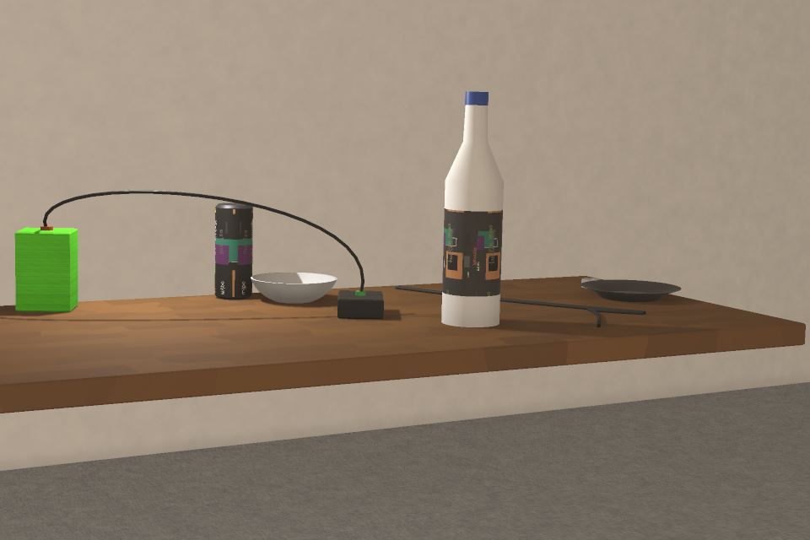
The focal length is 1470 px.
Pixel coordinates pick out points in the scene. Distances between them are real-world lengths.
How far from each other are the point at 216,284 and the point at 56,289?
245 millimetres

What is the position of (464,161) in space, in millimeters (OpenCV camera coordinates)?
(76, -139, 1888)

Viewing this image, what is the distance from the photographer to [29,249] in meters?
1.932

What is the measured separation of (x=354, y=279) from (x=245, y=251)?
2.583 metres

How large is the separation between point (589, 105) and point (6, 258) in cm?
203.8

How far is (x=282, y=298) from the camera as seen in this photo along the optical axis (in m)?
2.052

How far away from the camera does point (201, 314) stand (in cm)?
195.5

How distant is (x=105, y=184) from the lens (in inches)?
166.37

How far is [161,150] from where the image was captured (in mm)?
4296

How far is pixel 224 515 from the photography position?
3.802 metres

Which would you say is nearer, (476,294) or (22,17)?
(476,294)

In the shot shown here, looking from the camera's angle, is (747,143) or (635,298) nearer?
(635,298)

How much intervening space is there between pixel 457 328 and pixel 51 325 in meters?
0.512

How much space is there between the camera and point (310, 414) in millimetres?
4645

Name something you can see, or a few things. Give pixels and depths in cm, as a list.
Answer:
- can (234, 251): 207.5 cm
- bowl (294, 290): 203.6 cm

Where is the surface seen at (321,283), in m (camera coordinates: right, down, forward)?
(-0.116, 0.018, 2.046)

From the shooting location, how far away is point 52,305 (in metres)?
1.943

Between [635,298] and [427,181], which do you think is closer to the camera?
[635,298]
